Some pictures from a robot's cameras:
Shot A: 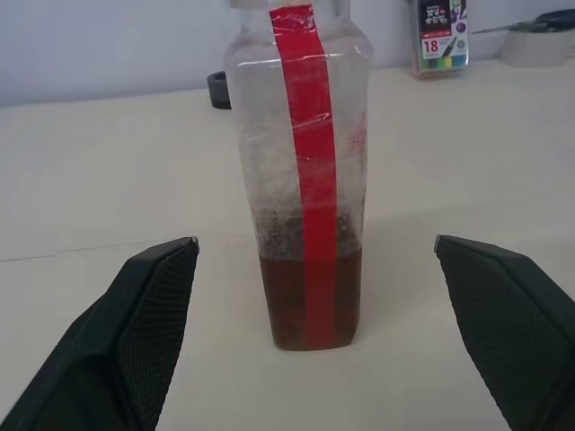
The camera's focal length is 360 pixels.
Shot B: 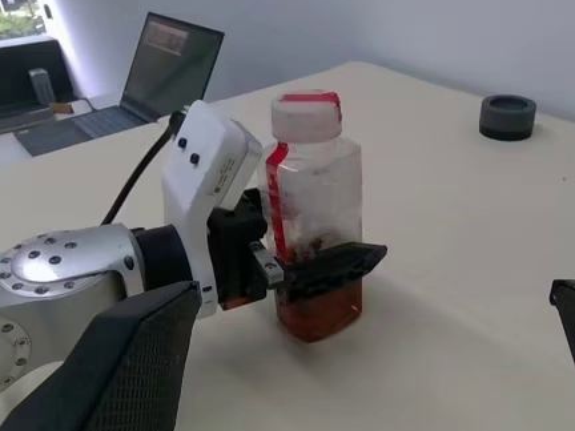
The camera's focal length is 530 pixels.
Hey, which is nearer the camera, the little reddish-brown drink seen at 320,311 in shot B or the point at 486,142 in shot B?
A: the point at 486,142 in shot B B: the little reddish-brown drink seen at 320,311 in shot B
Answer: B
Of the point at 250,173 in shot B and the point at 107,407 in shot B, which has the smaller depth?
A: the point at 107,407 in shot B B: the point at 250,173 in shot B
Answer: A
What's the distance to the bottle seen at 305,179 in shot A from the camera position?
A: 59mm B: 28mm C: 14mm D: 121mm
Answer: D
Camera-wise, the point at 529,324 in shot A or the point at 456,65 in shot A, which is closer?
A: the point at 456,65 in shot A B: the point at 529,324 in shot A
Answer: B
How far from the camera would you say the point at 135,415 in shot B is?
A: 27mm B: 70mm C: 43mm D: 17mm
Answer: B
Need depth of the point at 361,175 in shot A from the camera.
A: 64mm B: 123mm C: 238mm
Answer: B
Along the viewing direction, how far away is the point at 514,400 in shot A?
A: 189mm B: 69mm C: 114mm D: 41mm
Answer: B
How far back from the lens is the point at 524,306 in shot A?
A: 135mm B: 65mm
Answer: B
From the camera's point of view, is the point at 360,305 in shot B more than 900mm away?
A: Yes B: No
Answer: B
